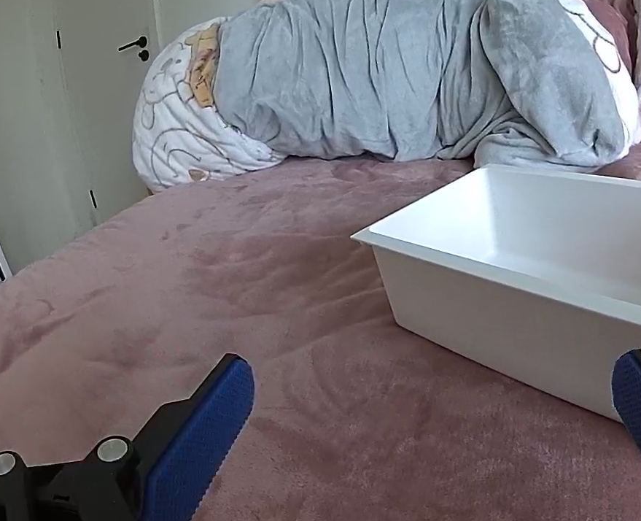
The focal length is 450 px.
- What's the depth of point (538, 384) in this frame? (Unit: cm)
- 28 centimetres
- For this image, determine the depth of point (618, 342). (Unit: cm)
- 20 centimetres
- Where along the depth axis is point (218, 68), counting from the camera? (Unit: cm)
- 88 centimetres
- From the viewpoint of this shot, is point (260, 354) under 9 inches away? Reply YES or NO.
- NO
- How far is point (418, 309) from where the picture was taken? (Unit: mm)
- 361 millimetres
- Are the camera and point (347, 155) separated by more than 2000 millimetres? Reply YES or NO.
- NO
